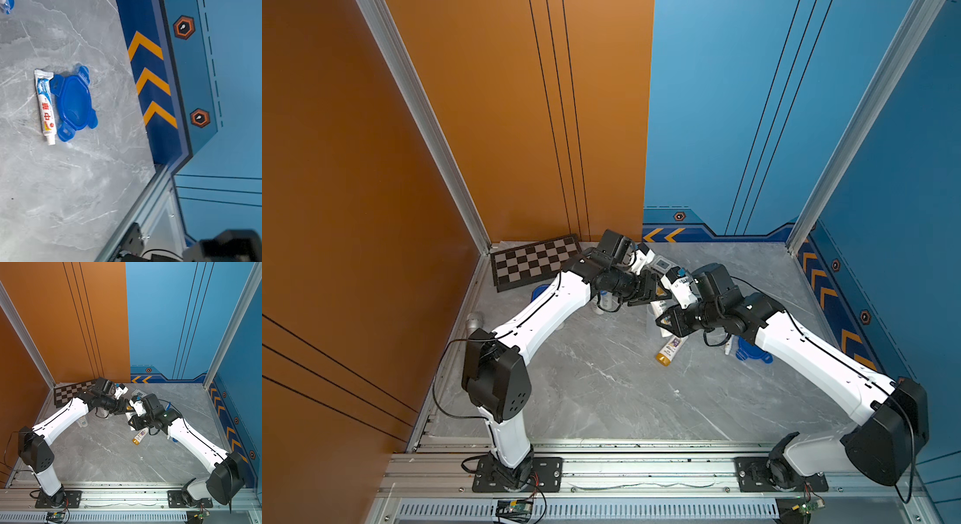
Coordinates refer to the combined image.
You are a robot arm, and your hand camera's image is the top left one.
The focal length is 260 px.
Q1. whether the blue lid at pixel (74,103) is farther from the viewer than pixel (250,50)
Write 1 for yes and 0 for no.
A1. 0

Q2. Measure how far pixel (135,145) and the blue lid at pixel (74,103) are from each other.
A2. 228 mm

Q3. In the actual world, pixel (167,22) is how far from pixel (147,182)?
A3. 341 mm

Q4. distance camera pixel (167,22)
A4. 608 mm

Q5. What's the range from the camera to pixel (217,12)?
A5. 569 mm

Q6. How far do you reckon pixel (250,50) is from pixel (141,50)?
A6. 219 mm

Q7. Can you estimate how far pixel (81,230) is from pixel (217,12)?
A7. 467 mm

